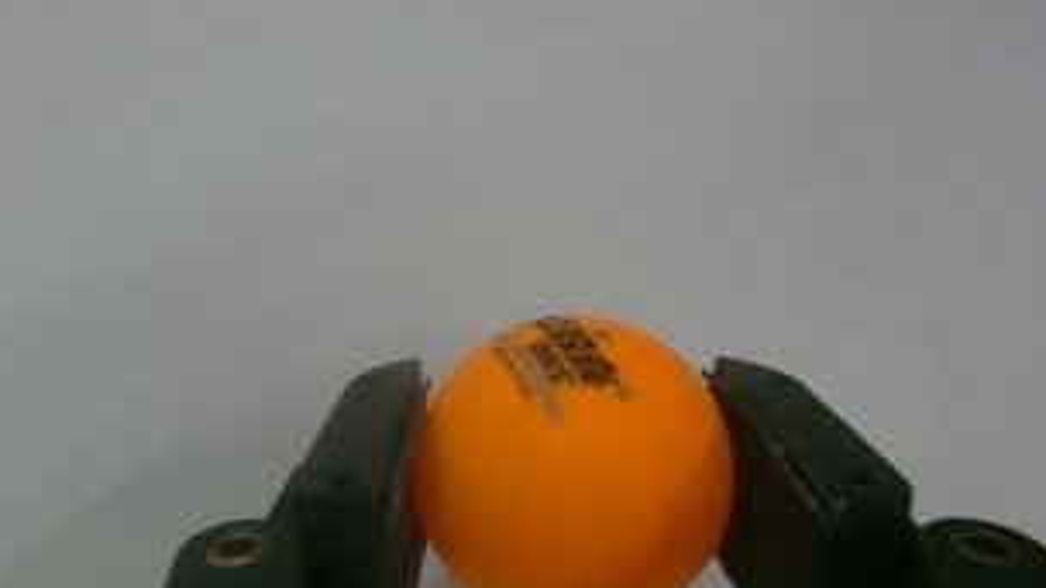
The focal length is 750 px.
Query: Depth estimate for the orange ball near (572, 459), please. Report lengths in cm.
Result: 6.8
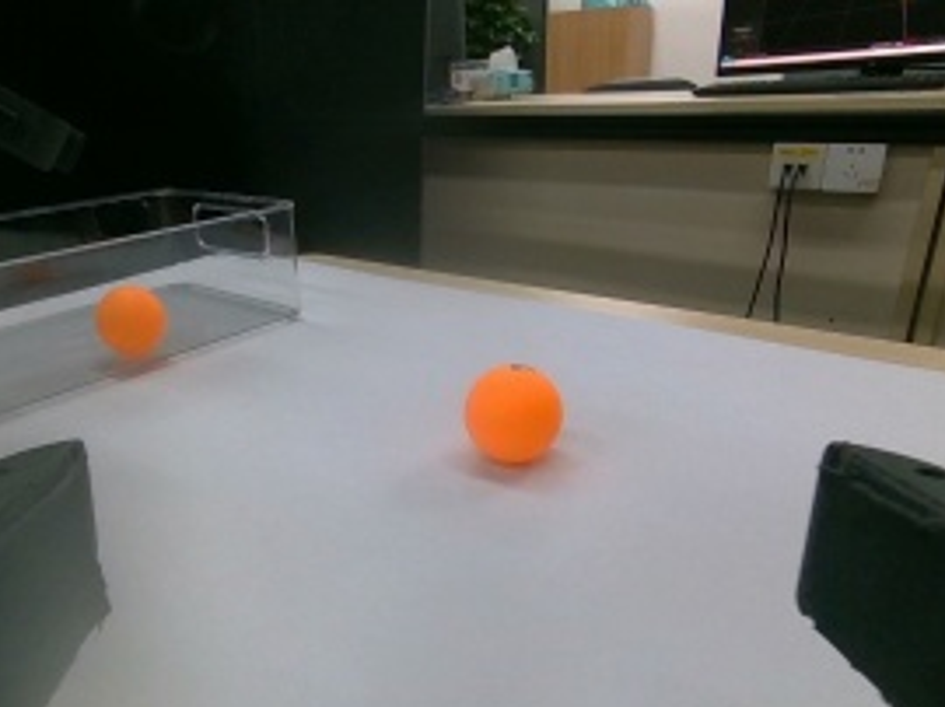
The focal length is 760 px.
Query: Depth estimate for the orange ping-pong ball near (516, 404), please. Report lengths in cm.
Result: 29.5
